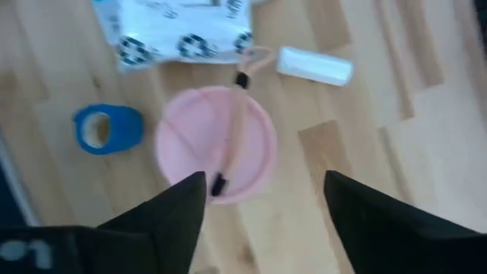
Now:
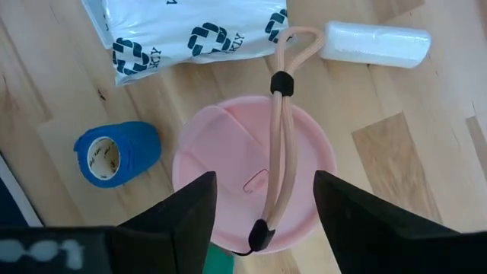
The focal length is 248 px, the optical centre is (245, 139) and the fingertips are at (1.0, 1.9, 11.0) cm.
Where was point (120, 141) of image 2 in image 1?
[113, 119]
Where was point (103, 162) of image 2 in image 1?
[96, 134]
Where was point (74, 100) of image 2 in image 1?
[72, 84]
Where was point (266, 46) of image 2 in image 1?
[234, 56]
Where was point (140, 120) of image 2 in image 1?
[128, 106]
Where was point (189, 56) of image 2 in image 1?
[177, 56]
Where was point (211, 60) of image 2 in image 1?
[194, 61]
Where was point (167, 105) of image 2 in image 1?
[151, 96]
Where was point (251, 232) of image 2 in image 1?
[213, 184]
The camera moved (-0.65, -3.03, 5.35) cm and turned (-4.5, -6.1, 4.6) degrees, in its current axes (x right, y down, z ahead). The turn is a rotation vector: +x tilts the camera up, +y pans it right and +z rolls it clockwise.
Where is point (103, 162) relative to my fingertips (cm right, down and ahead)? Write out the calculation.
Match in image 1: (96, 134)
Lens distortion: small
Corrected for the turn = (96, 134) rotated by (4.5, 6.1, -4.6) degrees = (129, 126)
Shift in y = 126 − 162 = -36 px
Pixels from centre = 126 − 139 = -13 px
Depth = (focal length × move down − pixels from centre × move ahead) ÷ shift = (248 × (-3.03) − (-13) × 5.35) ÷ (-36) = (-751.44 − (-69.55)) ÷ (-36) = -681.89 ÷ (-36) = 18.9 cm
Right of the camera = (x − centre x) × depth ÷ focal length = (103 − 245) × 18.9 ÷ 248 = -10.8 cm
Down from the camera = (y − centre y) × depth ÷ focal length = (162 − 139) × 18.9 ÷ 248 = 1.8 cm
From the fingertips = (right, down, depth) − fingertips = (-10.8, 1.8, 18.9) − (1.0, 1.9, 11.0) = (-11.8, -0.1, 7.9) cm
Between the fingers? no
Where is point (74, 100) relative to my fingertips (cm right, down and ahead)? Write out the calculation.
Match in image 1: (72, 84)
Lens distortion: small
Corrected for the turn = (72, 84) rotated by (4.5, 6.1, -4.6) degrees = (102, 80)
Shift in x = 102 − 74 = 28 px
Pixels from centre = 102 − 245 = -143 px
Depth = (focal length × move right − pixels from centre × move ahead) ÷ shift = (248 × (-0.65) − (-143) × 5.35) ÷ 28 = (-161.2 − (-765.05)) ÷ 28 = 603.85 ÷ 28 = 21.6 cm
Right of the camera ≈ -15.1 cm
Down from the camera ≈ -3.5 cm
From the fingertips = (right, down, depth) − fingertips = (-15.1, -3.5, 21.6) − (1.0, 1.9, 11.0) = (-16.1, -5.4, 10.6) cm
Between the fingers? no
